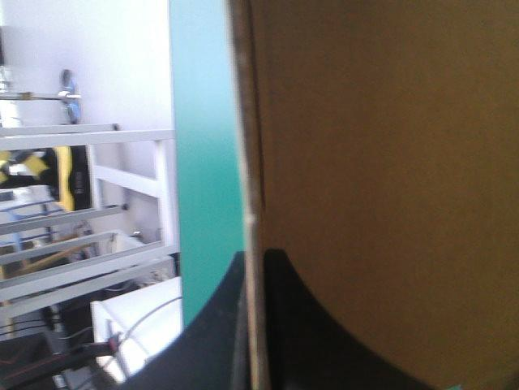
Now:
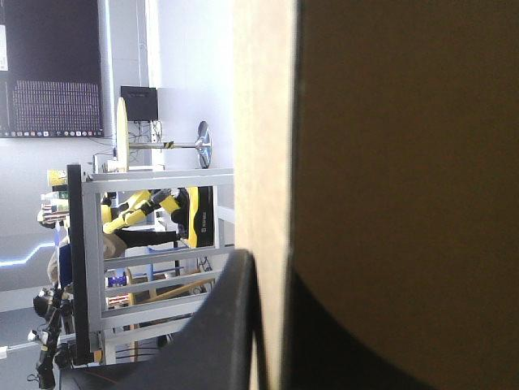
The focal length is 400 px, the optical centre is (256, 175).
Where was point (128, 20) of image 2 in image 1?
out of view
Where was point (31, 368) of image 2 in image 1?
out of view
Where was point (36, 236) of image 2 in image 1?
out of view
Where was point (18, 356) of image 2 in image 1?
out of view
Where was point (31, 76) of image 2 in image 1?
out of view
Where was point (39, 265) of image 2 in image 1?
out of view
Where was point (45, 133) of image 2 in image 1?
out of view
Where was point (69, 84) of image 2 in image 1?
out of view
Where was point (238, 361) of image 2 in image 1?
on the gripper
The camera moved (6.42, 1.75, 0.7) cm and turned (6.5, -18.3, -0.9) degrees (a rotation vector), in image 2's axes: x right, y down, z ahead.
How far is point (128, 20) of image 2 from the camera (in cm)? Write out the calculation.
Same point in image 1: out of view, so can't triangulate
Depth ~ 465.5 cm
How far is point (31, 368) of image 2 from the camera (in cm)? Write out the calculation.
Same point in image 1: out of view, so can't triangulate
Depth ~ 356.2 cm
